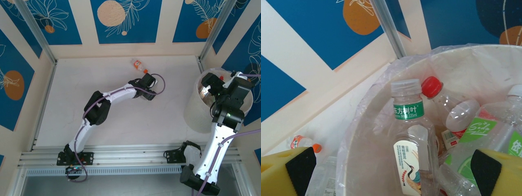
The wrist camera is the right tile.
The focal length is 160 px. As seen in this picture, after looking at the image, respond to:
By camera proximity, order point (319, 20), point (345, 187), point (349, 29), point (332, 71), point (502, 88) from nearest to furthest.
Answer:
point (345, 187) < point (502, 88) < point (319, 20) < point (349, 29) < point (332, 71)

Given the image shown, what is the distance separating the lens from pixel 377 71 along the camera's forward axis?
0.709m

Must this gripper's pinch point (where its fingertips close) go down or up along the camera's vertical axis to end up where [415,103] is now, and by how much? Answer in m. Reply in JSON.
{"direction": "up", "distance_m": 0.027}

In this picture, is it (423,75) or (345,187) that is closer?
(345,187)

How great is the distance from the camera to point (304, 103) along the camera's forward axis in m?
0.645

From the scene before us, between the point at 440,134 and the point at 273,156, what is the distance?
285mm

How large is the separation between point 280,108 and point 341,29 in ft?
1.246

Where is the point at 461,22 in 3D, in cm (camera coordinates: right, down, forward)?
(12.7, -13.6, 28.6)

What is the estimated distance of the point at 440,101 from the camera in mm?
235

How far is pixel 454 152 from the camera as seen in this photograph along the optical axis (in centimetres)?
20.2

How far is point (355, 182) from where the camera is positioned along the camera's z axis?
0.171 meters

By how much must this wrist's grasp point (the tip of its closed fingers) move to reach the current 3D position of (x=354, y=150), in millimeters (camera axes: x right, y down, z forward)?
(-42, 26, 87)

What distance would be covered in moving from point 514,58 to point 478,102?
9.4cm

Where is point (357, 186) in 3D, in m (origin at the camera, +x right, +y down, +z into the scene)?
(-0.036, 0.095, 0.170)

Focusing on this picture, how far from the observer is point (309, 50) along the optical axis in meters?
0.534

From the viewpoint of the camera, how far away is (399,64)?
225mm

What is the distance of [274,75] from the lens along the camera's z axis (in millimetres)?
529

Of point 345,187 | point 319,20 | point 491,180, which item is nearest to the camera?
point 491,180

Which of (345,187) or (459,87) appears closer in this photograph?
(345,187)

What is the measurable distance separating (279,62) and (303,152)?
1.811ft

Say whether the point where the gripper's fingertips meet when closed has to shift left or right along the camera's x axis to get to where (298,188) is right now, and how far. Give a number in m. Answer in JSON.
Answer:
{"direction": "left", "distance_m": 0.048}

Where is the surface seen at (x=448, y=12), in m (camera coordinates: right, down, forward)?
(0.108, -0.161, 0.300)

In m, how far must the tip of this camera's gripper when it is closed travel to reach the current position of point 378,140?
0.128

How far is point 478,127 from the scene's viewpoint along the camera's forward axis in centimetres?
19.6

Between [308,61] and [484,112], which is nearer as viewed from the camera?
[484,112]

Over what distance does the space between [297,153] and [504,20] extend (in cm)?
27.7

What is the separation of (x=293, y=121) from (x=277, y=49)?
312 mm
